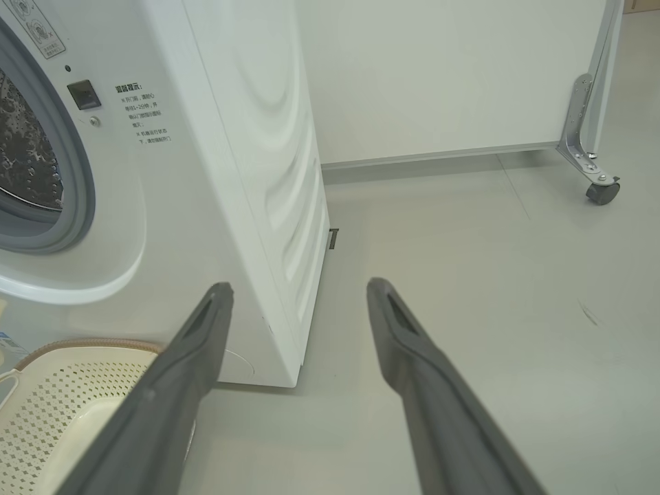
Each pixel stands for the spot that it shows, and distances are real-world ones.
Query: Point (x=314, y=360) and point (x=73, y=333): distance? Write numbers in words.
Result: Forty centimetres
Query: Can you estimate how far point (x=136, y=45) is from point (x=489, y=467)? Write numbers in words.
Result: Twenty-nine centimetres
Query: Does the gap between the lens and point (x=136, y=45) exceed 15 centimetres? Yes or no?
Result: Yes
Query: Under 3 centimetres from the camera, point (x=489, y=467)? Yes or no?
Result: No
